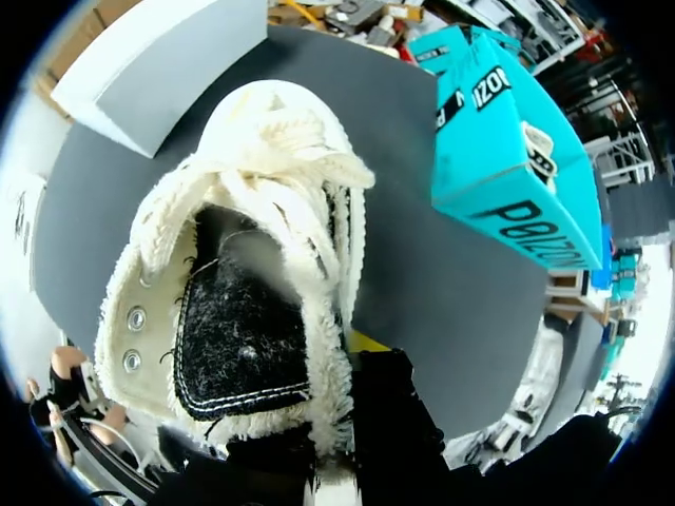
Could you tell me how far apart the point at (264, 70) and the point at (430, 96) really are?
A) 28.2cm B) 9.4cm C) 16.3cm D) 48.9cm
A)
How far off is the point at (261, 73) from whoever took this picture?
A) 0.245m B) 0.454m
A)
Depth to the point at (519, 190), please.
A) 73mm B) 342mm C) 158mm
C)
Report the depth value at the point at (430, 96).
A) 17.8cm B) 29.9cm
B)
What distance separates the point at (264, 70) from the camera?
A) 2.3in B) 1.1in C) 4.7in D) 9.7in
D)
